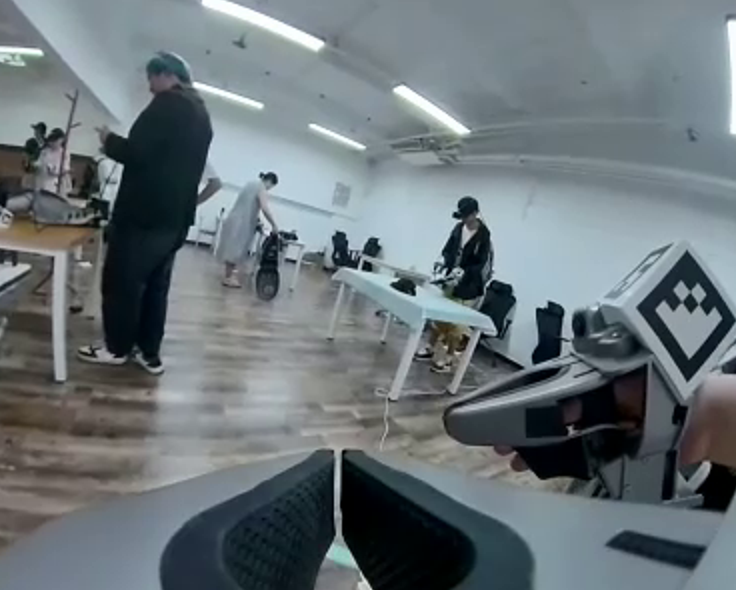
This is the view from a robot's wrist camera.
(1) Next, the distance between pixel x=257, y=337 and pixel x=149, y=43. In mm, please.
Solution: Roughly 5275 millimeters.
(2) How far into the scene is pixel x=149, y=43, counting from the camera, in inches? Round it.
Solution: Roughly 132 inches.
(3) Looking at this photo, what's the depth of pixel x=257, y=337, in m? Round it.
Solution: Roughly 2.58 meters.
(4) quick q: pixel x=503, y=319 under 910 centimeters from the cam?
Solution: Yes.
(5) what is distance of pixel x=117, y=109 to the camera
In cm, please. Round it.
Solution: Roughly 355 centimeters.
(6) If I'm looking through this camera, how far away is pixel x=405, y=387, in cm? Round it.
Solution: Roughly 255 centimeters.
